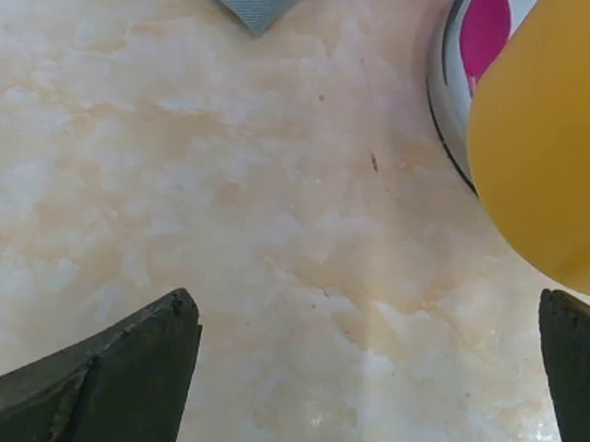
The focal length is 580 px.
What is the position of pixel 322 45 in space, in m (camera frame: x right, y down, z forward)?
(0.012, -0.073, 0.243)

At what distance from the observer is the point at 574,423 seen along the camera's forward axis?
116mm

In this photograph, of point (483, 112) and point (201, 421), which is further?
point (201, 421)

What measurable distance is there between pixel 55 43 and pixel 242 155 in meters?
0.084

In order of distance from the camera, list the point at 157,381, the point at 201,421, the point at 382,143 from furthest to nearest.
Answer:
the point at 382,143 → the point at 201,421 → the point at 157,381

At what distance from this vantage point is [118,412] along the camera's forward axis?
107mm

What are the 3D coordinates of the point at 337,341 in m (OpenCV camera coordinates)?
(0.016, 0.043, 0.208)

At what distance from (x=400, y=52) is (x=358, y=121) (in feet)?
0.124

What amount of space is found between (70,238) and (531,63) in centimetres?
16.4

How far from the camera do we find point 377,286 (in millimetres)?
214

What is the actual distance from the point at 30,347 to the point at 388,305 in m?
0.122

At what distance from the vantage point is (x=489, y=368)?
207 mm

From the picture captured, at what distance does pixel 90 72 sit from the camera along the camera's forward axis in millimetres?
233

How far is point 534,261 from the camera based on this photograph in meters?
0.141

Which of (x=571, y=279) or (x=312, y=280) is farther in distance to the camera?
(x=312, y=280)

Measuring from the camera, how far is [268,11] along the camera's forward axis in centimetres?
23.4

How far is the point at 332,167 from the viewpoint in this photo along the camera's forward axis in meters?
0.227

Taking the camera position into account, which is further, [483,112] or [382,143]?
[382,143]

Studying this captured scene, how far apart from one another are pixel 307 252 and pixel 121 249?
6.6 cm

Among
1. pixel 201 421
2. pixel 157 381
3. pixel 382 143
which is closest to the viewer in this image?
pixel 157 381

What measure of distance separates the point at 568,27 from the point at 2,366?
0.637 feet

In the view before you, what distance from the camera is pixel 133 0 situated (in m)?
0.244

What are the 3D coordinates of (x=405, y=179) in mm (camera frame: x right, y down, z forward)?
(44, -16, 227)
